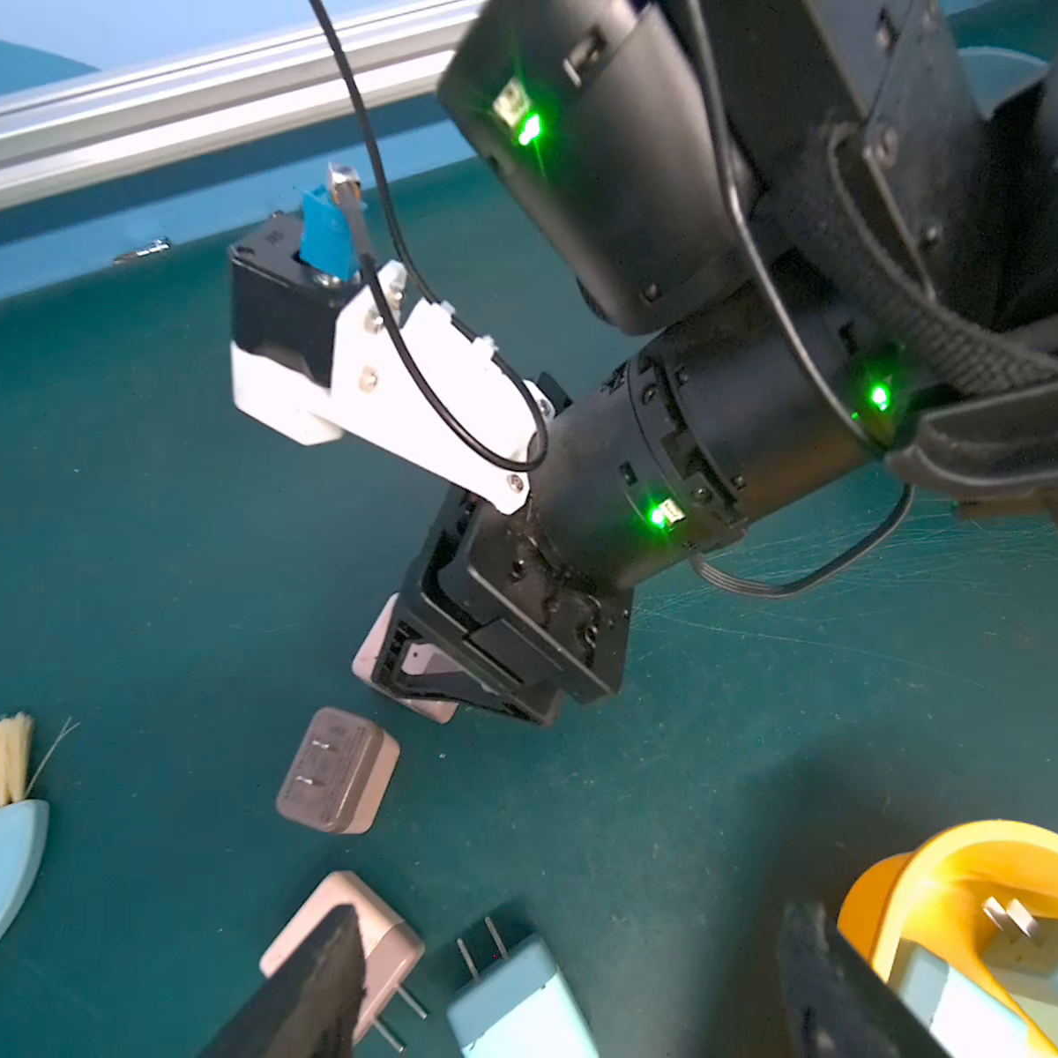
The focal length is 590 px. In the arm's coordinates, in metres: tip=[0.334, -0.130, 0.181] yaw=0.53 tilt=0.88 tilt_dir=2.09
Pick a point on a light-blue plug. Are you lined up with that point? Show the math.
Light-blue plug: at (513, 1007)
Where the gripper would land if lowered vertically: (567, 862)
Offset right in the image ≈ -0.019 m
Offset up in the image ≈ -0.043 m
Image right, in the arm's axes = (cos(yaw), sin(yaw)) = (cos(0.53), sin(0.53)) = (0.863, 0.506)
Image up, in the arm's axes = (-sin(yaw), cos(yaw)) = (-0.506, 0.863)
Move = offset right × image right + offset up × image up = -0.019 × (0.863, 0.506) + (-0.043) × (-0.506, 0.863) = (0.005, -0.047) m
Target = tip + move = (0.334, -0.130) + (0.005, -0.047) = (0.339, -0.177) m
Distance to move = √(0.005² + (-0.047)²) = 0.047 m
Lined up (within 0.02 m)? 0.047 ≥ 0.02, so no
